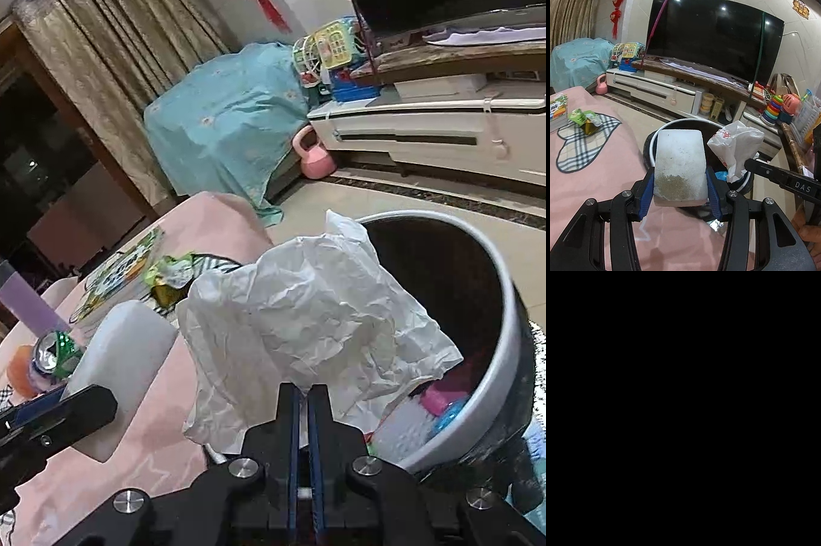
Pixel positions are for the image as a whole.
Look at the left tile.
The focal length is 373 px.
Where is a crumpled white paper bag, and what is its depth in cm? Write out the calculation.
Position in the image: (321, 318)
Endpoints: (196, 399), (407, 292)
Span in pixels = sqrt((407 - 196)**2 + (399 - 292)**2) = 237 px
Physical span ~ 9.0 cm
Depth = focal length * physical span / span in pixels = 373 * 9.0 / 237 = 14.2 cm
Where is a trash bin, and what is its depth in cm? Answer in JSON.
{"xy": [508, 343], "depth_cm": 13.8}
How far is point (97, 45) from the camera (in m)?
1.769
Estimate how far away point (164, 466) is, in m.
0.234
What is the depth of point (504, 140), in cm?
80.5
